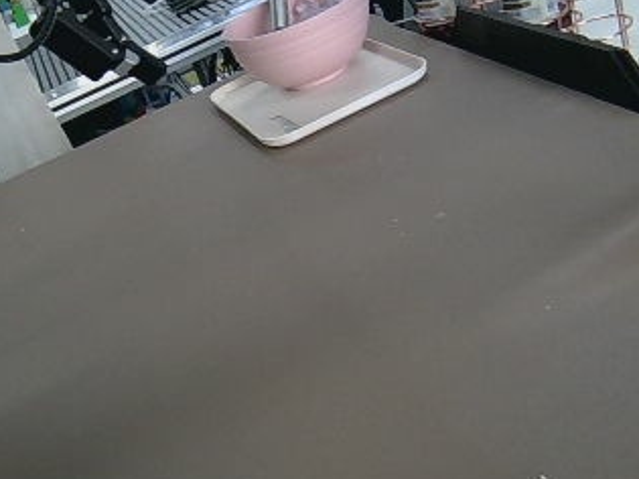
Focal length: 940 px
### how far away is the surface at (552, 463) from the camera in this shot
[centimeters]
Approx. 52.4 cm

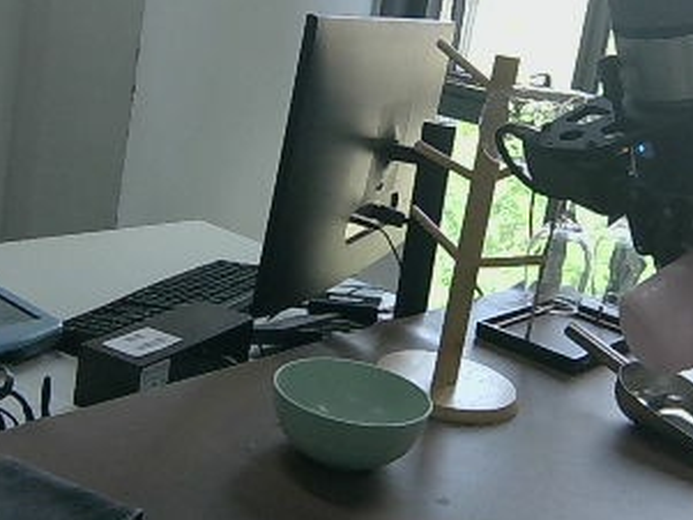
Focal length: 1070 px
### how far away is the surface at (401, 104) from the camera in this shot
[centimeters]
Approx. 132.3 cm

